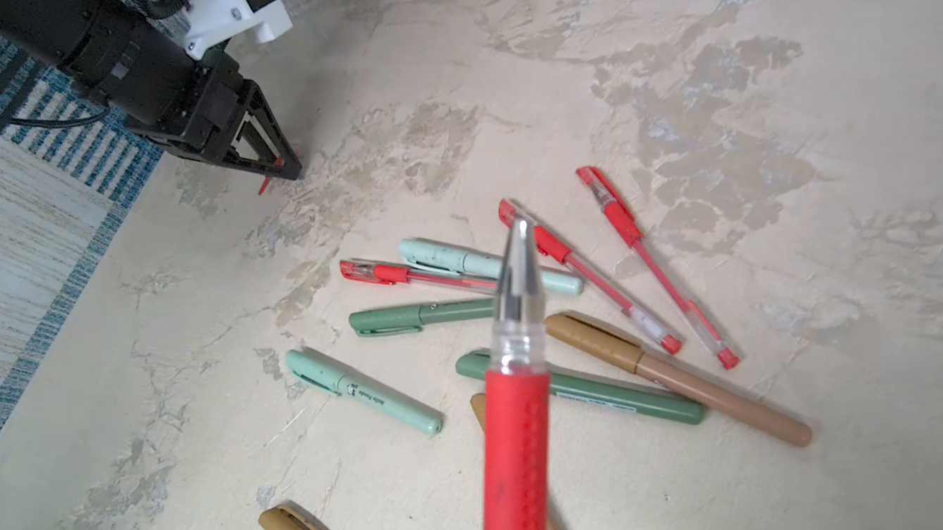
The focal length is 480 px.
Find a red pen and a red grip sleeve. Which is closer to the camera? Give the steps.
Red pen: at (610, 202), depth ≈ 28.9 cm
Red grip sleeve: at (516, 458), depth ≈ 7.8 cm
Compare the depths: 7.8 < 28.9
Closer: red grip sleeve
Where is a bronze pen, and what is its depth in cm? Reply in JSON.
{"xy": [601, 340], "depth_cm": 25.6}
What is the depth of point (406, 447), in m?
0.291
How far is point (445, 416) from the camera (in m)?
0.289
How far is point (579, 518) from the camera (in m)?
0.240
